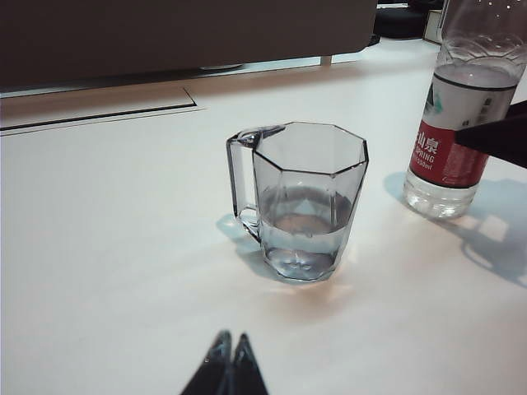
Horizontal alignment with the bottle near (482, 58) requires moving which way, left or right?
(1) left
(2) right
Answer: 2
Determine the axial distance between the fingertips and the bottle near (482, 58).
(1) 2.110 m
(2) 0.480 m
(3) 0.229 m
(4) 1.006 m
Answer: 3
